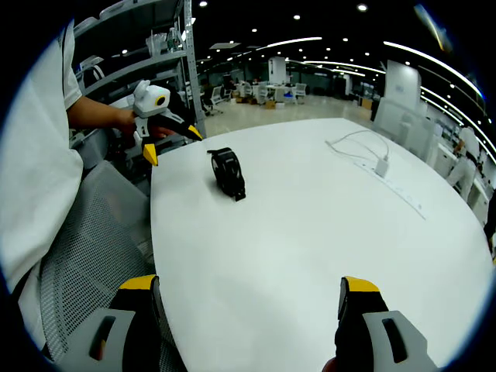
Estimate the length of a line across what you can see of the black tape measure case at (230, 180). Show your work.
Physical size ≈ 11.3 cm
Opposite edges: (220, 149), (237, 200)
Size in pixels = √((237 - 220)² + (200 - 149)²) = 54 px
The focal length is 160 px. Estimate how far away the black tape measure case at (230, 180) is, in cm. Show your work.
Distance from the camera = focal length · physical size / size in pixels = 160 · 11.3 / 54 = 33.5 cm
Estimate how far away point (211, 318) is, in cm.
16.3
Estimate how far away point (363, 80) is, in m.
3.24
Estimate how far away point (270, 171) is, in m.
0.39
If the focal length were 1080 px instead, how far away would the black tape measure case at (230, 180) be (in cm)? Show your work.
Distance from the camera = focal length · physical size / size in pixels = 1080 · 11.3 / 54 = 226.0 cm
